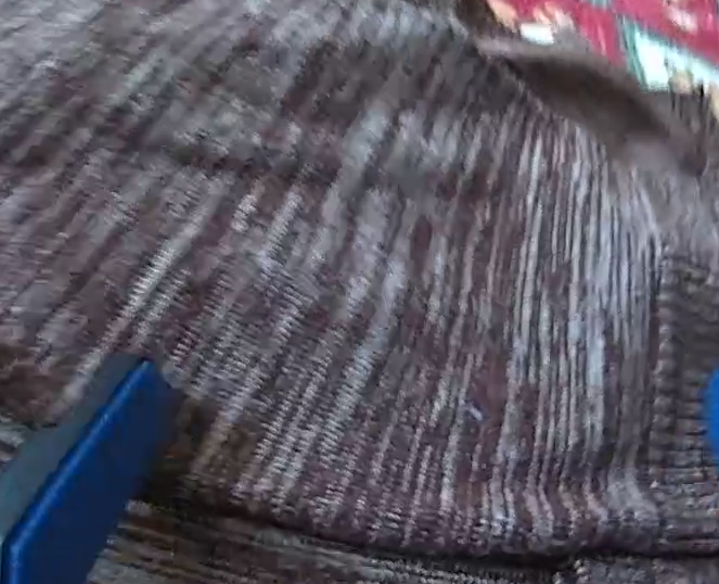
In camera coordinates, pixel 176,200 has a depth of 13.7 centimeters.
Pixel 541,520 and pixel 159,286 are 8.7 centimeters apart.
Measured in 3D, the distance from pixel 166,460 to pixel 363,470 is 3.6 centimeters.
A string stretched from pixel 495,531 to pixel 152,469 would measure 6.2 centimeters.
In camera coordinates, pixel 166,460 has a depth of 11.0 centimeters.
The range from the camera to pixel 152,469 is 10.7 centimeters.
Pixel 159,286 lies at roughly 12.8 centimeters from the camera.
